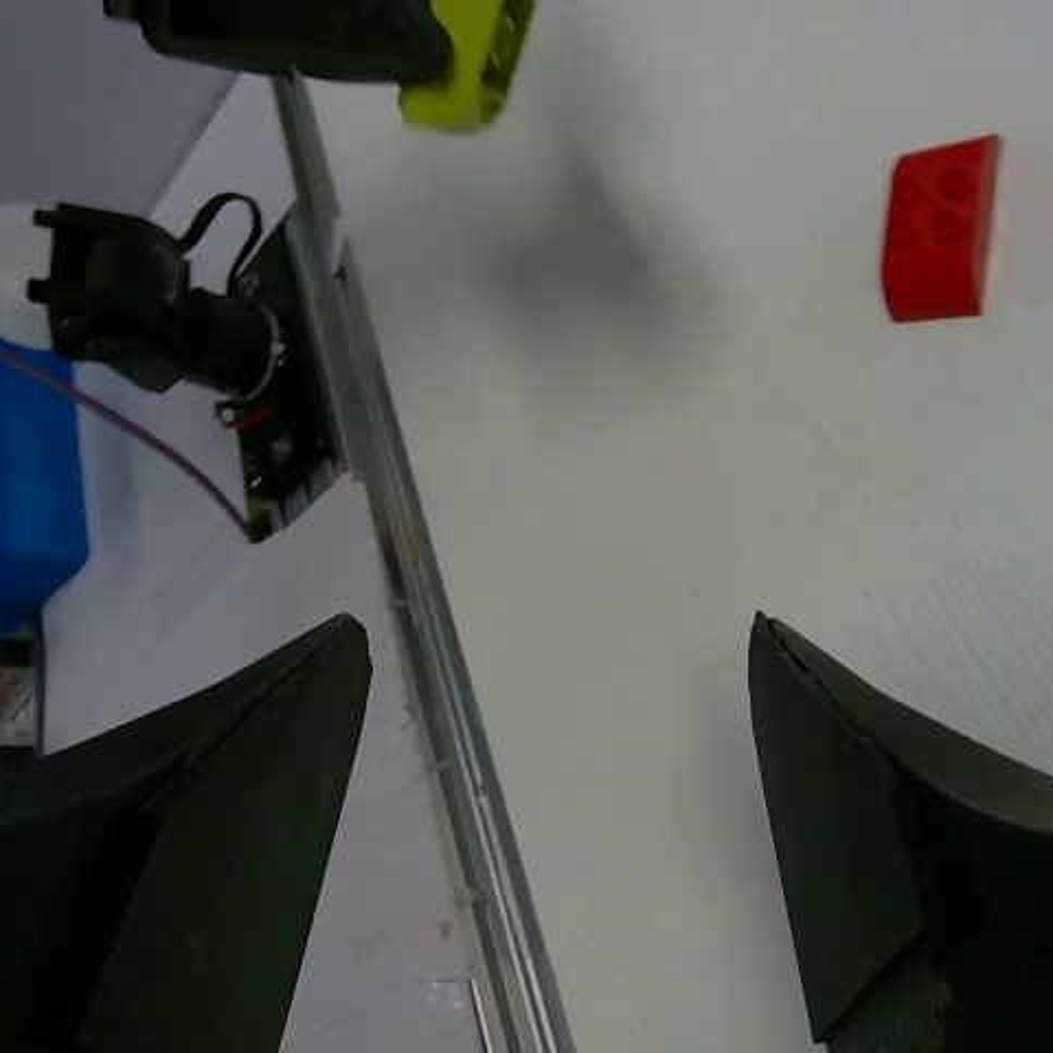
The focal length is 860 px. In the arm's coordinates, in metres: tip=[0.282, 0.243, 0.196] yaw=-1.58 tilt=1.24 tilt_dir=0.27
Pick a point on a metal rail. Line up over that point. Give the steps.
Metal rail: pixel (400, 571)
Spot straight below the gripper: (917, 696)
Gap right in the picture ≈ -0.284 m
Gap up in the picture ≈ 0.080 m
Picture right, in the arm's axes = (cos(yaw), sin(yaw)) = (cos(-1.58), sin(-1.58)) = (-0.009, -1.000)
Picture up, in the arm's axes = (-sin(yaw), cos(yaw)) = (1.000, -0.009)
Move = gap right × picture right + gap up × picture up = -0.284 × (-0.009, -1.000) + 0.080 × (1.000, -0.009) = (0.083, 0.283) m
New position = tip + move = (0.282, 0.243) + (0.083, 0.283) = (0.365, 0.526) m
Distance to move = √(0.083² + 0.283²) = 0.295 m
Lined up already (within 0.02 m)? 0.295 ≥ 0.02, so no
